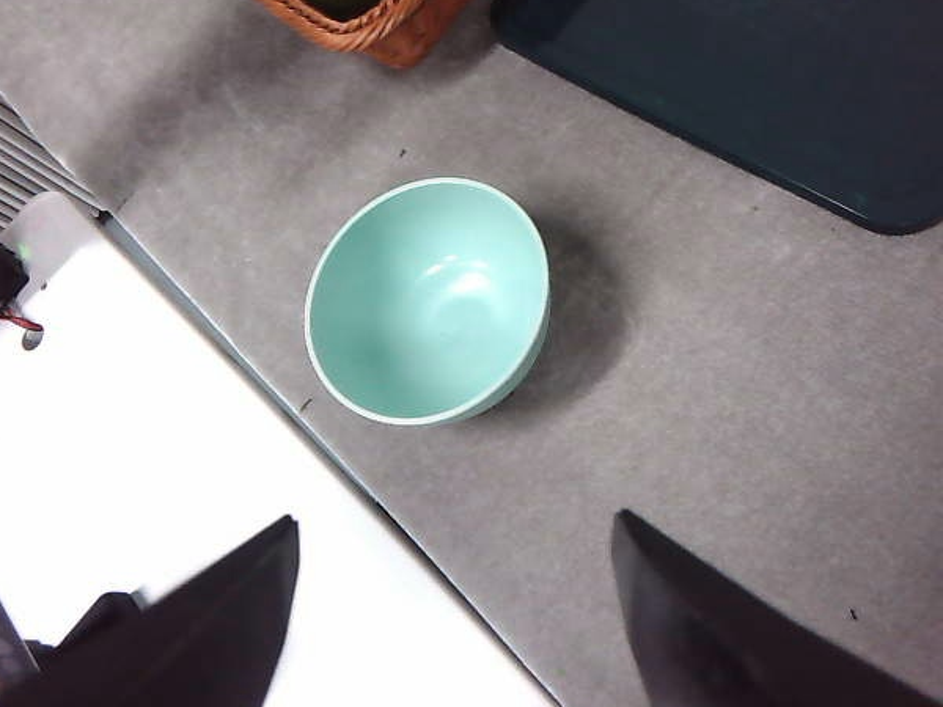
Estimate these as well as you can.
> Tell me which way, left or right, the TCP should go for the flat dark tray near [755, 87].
right
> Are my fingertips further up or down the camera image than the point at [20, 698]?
up
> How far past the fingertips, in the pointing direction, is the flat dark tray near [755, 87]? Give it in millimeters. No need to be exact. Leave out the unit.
267
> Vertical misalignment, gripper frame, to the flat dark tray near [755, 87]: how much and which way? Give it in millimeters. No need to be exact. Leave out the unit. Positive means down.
-73
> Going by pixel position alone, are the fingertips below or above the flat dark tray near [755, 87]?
below
